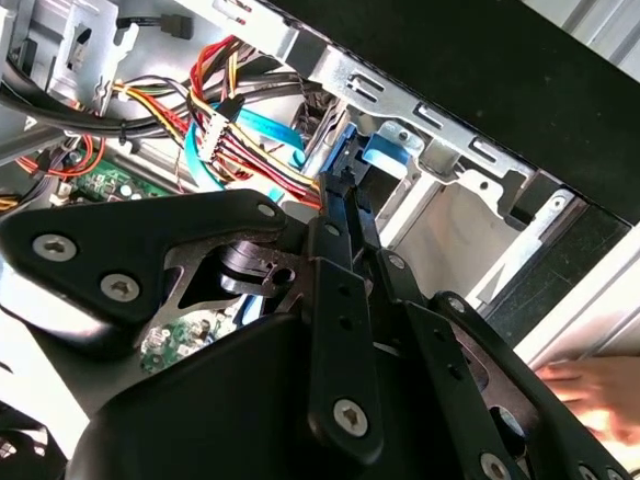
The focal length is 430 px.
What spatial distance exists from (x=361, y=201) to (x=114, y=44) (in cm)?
17.8

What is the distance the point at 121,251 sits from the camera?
7.6cm

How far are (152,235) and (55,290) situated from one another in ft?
0.073

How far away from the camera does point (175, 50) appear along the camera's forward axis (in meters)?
0.287

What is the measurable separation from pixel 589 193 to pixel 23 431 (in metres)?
0.422

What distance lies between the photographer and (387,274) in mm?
119

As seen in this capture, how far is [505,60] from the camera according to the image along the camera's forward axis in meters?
0.128

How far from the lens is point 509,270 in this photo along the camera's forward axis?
0.535ft

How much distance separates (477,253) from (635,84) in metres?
0.099

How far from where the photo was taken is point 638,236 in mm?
339

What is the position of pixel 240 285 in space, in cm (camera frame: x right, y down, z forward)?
(-2.1, 1.2, 11.3)

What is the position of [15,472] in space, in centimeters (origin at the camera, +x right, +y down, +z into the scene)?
(-22.5, 17.2, 31.4)

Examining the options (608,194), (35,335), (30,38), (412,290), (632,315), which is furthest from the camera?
(632,315)

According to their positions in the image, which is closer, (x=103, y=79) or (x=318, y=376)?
(x=318, y=376)

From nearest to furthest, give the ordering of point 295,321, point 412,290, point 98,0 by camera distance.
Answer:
point 295,321
point 412,290
point 98,0

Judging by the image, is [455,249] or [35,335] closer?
[35,335]

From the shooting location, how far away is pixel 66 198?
30.5 centimetres

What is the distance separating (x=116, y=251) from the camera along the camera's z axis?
75 mm

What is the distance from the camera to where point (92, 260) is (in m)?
0.071

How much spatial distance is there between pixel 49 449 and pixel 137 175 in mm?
232

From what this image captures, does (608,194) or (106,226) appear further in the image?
(608,194)

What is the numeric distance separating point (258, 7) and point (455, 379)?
114mm

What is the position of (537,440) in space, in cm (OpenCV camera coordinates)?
(4.6, 4.2, 9.1)
